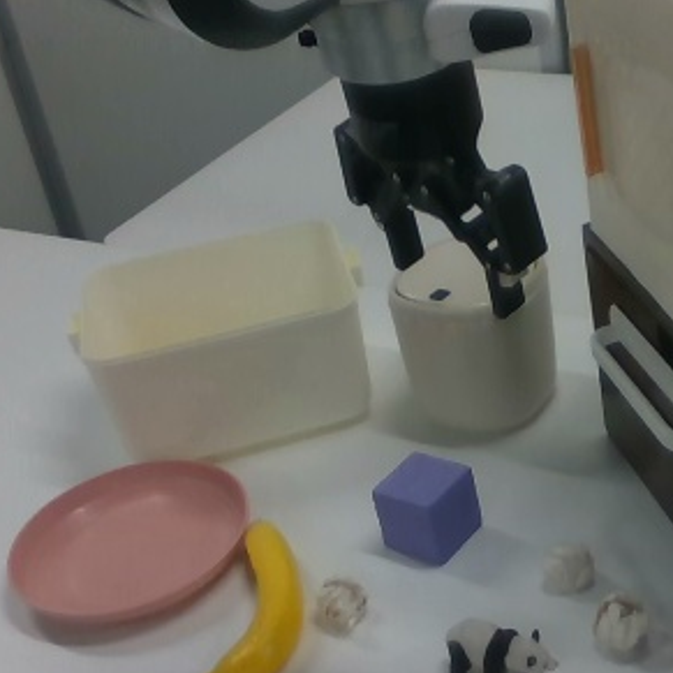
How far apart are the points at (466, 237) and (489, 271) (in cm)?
2.9
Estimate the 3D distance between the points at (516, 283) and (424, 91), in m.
0.137
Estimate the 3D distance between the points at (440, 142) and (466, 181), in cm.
2.9
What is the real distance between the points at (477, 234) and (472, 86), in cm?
8.6
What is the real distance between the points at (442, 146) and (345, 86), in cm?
6.2
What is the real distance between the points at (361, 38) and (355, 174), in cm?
15.4
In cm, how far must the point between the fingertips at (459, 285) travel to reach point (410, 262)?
4.4
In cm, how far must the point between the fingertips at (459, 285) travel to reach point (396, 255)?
4.7
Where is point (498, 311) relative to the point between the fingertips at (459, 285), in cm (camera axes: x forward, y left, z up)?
-3.7, -2.6, -1.8
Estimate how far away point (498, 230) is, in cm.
79.4
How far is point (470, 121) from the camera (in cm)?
78.6
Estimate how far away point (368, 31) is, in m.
0.723
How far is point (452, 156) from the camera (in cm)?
78.6
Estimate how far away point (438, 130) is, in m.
0.773
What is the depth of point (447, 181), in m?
0.803
